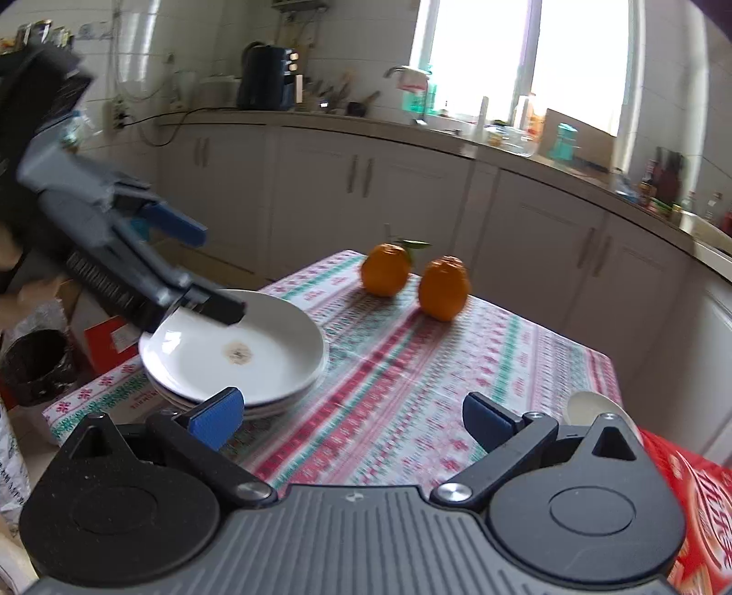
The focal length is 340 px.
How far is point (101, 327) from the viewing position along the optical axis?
652 millimetres

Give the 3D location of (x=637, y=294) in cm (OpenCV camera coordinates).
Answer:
(94.1, -6.6, 84.4)

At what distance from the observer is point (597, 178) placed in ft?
3.53

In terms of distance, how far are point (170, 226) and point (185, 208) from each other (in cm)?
163.8

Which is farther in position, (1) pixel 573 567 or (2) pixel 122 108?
(2) pixel 122 108

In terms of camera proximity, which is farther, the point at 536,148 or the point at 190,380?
the point at 536,148

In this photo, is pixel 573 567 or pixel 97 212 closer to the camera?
pixel 573 567

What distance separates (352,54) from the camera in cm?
135.0

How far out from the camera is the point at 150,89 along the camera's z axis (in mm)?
1243

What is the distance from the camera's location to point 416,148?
1.01m

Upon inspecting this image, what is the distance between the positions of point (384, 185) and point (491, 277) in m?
0.48

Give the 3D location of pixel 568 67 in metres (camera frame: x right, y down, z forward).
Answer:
(1.006, -1.156, 1.040)

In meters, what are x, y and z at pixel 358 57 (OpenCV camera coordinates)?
(0.023, -1.276, 1.348)

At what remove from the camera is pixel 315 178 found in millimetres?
1210

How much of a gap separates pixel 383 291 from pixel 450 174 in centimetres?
68.6

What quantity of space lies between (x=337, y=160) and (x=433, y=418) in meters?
1.06

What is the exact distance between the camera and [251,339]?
1.169 ft

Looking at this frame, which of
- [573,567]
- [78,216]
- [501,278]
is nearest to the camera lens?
[573,567]

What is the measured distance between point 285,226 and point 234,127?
519mm

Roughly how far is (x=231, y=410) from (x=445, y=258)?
0.42m

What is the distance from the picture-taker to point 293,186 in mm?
1266

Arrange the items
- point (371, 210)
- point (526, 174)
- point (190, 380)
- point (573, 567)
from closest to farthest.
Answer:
1. point (573, 567)
2. point (190, 380)
3. point (526, 174)
4. point (371, 210)

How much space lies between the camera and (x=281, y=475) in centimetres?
24.3
